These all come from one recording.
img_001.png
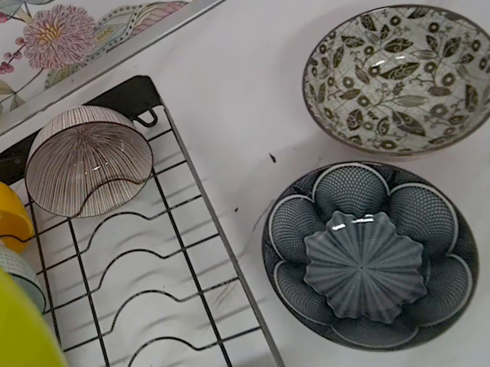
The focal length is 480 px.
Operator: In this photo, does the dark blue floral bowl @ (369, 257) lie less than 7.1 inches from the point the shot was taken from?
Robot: Nope.
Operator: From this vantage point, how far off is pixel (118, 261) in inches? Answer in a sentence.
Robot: Pixel (118, 261) appears at a camera distance of 16.2 inches.
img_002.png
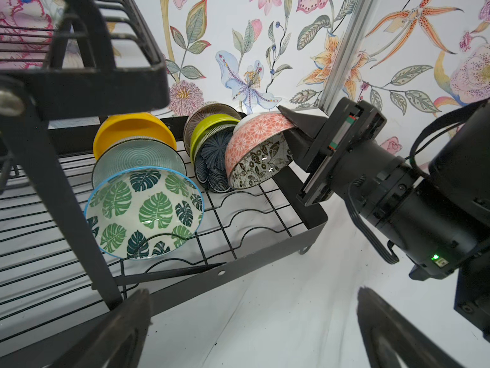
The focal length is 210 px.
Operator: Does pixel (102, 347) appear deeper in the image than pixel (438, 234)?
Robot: Nope.
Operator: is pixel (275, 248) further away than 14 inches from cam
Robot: Nope.
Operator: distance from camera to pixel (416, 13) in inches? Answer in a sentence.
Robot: In camera coordinates, pixel (416, 13) has a depth of 18.4 inches.
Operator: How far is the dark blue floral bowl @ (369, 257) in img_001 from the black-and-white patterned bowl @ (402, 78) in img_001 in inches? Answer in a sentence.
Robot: A straight line from the dark blue floral bowl @ (369, 257) in img_001 to the black-and-white patterned bowl @ (402, 78) in img_001 would be 5.5 inches long.
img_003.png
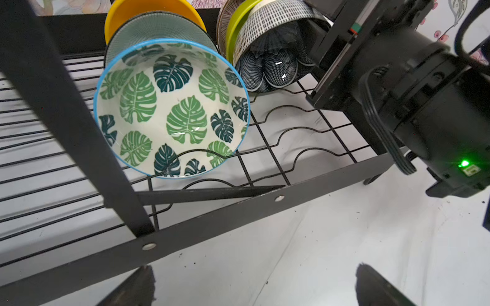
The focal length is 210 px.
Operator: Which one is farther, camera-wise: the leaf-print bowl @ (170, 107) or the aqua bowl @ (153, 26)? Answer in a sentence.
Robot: Of the leaf-print bowl @ (170, 107) and the aqua bowl @ (153, 26), the camera is farther from the leaf-print bowl.
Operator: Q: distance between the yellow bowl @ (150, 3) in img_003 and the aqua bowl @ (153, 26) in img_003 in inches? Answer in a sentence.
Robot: The yellow bowl @ (150, 3) in img_003 and the aqua bowl @ (153, 26) in img_003 sit about 2.2 inches from each other.
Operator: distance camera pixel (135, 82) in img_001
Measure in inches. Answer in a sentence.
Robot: The range from the camera to pixel (135, 82) in img_001 is 16.7 inches.
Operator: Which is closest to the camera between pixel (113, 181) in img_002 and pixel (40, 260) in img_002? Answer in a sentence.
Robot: Looking at pixel (113, 181) in img_002 and pixel (40, 260) in img_002, what sits nearer the lens is pixel (113, 181) in img_002.
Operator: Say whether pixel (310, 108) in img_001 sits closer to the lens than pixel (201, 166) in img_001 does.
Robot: Yep.
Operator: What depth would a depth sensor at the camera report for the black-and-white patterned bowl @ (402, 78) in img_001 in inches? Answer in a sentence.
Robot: The depth of the black-and-white patterned bowl @ (402, 78) in img_001 is 17.5 inches.
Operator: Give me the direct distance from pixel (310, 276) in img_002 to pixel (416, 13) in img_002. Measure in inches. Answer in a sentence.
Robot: Pixel (416, 13) in img_002 lies at a distance from pixel (310, 276) in img_002 of about 23.5 inches.
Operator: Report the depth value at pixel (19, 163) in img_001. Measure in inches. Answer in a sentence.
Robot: The estimated depth of pixel (19, 163) in img_001 from the camera is 16.9 inches.
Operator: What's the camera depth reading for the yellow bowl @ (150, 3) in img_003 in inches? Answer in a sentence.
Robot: The depth of the yellow bowl @ (150, 3) in img_003 is 8.8 inches.
